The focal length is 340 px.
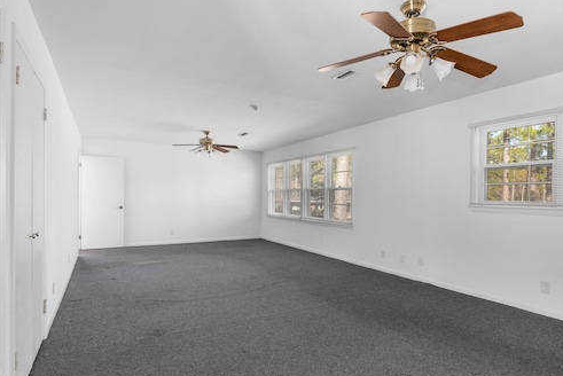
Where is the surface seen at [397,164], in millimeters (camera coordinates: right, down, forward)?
(1795, -361, 5145)

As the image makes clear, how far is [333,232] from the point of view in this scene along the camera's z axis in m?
6.57

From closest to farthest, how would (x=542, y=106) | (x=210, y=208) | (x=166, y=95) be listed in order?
(x=542, y=106)
(x=166, y=95)
(x=210, y=208)

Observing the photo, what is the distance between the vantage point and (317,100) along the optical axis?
4.42 meters

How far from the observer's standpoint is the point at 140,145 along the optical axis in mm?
8169

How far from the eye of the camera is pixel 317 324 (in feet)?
10.3

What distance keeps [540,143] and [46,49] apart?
4.90 m

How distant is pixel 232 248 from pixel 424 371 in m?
5.86

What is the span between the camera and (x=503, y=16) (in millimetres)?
1659

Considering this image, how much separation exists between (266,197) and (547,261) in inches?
266

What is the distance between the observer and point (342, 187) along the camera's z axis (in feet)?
21.1

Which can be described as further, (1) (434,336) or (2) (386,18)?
(1) (434,336)

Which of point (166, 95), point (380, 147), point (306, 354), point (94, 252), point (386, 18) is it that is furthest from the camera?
point (94, 252)

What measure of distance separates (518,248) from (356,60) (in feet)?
9.56

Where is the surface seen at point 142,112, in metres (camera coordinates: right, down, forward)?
(-2.09, -1.14, 5.31)

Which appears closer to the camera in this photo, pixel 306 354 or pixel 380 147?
pixel 306 354

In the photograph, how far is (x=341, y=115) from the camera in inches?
205

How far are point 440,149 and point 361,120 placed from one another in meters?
1.47

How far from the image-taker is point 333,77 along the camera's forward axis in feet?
11.7

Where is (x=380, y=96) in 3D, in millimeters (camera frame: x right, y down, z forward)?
(1248, -1146, 4227)

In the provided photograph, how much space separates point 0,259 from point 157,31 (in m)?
1.91

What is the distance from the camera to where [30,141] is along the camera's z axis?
237cm
